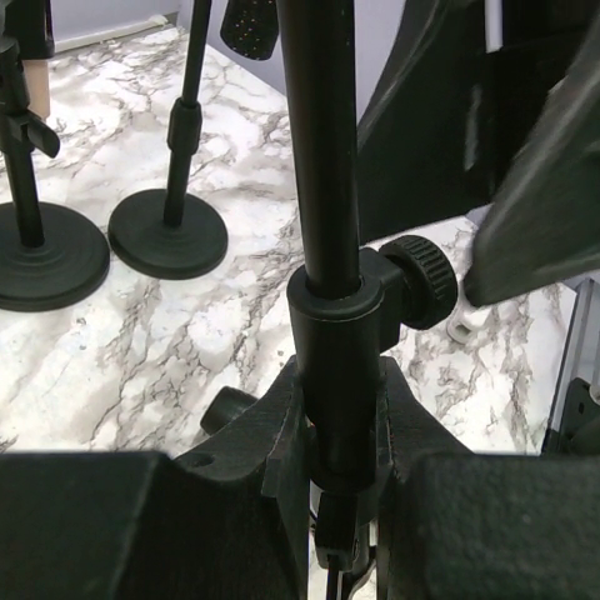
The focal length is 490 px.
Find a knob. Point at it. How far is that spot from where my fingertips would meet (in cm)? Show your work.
Where the fingertips would meet: at (347, 368), depth ≈ 14.9 cm
Knob: at (430, 299), depth ≈ 10.7 cm
Forward = object depth - fingertip depth = 10.7 - 14.9 = -4.2 cm
Right of the fingertips ≈ 2.0 cm
Down from the fingertips ≈ -2.0 cm
Distance = √(forward² + right² + down²) = √((-4.2)² + 2.0² + (-2.0)²) = 5.1 cm
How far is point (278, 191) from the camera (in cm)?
59.0
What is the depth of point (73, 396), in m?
0.364
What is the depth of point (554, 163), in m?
0.087
